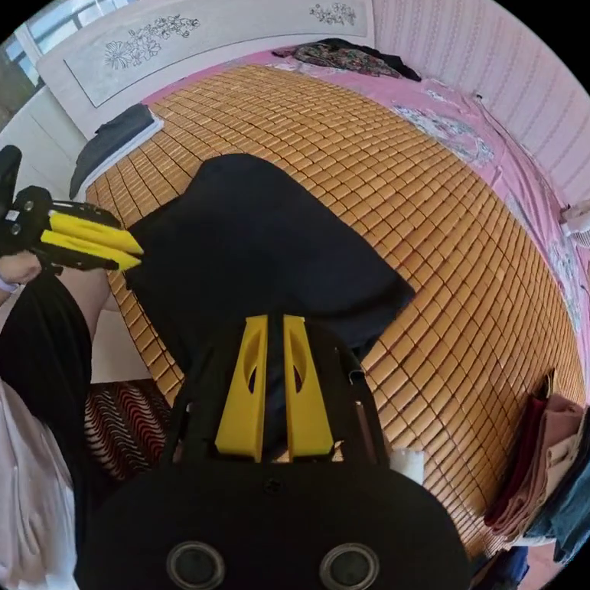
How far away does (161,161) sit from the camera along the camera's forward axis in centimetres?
36.1

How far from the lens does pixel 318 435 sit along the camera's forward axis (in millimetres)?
58

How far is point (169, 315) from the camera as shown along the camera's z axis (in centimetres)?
24.9

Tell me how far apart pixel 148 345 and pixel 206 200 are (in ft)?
0.758

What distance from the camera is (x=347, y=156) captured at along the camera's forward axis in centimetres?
36.4

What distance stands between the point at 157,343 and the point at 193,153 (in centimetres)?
37.9

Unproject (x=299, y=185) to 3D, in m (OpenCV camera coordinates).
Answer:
(0.010, -0.166, 0.308)

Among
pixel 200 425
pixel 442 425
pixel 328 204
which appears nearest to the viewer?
pixel 200 425

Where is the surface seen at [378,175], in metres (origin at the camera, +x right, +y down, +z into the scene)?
(0.155, -0.218, 0.351)

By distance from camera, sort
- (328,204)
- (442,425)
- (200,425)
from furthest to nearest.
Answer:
1. (328,204)
2. (442,425)
3. (200,425)

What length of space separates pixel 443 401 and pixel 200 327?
33.2 centimetres

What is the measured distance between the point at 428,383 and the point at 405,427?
0.209 ft

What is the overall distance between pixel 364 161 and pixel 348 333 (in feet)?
1.068

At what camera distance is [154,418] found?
0.353 meters

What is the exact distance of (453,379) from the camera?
0.787ft

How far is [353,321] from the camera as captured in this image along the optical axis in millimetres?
249

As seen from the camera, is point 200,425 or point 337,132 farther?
point 337,132

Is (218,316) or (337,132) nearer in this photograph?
(218,316)

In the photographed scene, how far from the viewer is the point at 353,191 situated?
0.334 meters

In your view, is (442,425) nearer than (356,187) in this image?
Yes

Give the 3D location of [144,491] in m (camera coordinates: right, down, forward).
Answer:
(-0.037, 0.049, 0.031)

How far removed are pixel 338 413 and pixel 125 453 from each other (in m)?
0.428

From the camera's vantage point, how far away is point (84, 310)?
268mm
